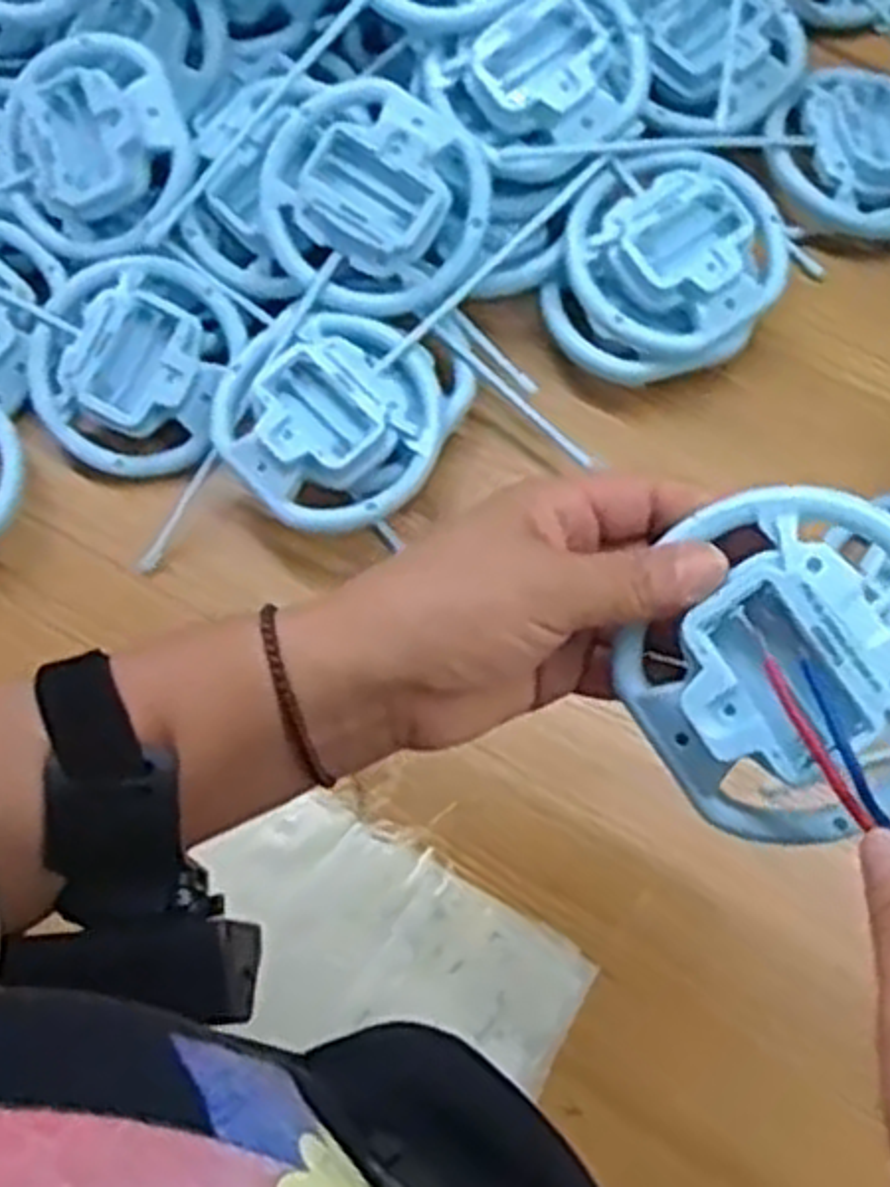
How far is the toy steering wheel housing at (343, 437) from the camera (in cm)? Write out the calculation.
Opposite edges: (210, 422), (447, 422)
Real span ≈ 10.9 cm
Apparent span = 447 - 210 = 237 px
Focal length ≈ 1310 px
Distance = focal length * real span / apparent span = 1310 * 10.9 / 237 = 60.2 cm
